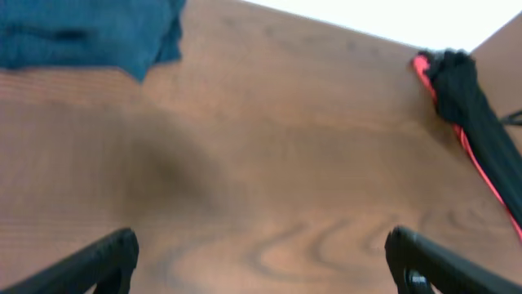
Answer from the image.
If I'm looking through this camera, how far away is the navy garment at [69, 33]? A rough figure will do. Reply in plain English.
I'd say 14 in.
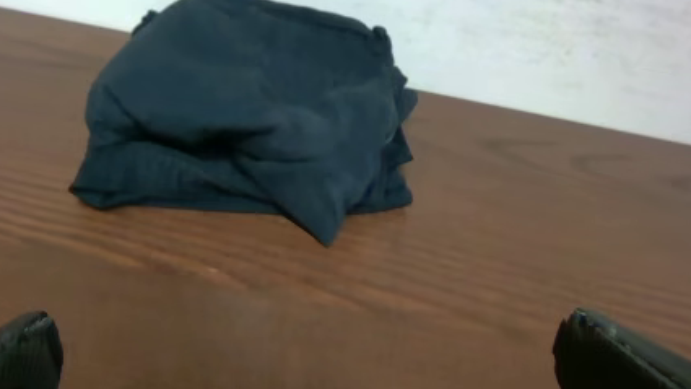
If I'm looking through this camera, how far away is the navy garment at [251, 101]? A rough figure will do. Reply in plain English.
I'd say 14 in.
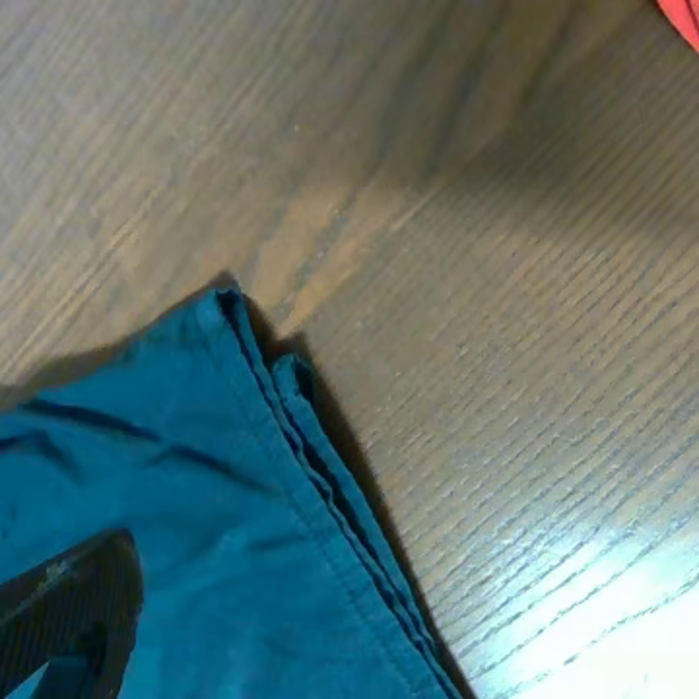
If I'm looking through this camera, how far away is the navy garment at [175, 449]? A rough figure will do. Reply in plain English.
I'd say 10 in.
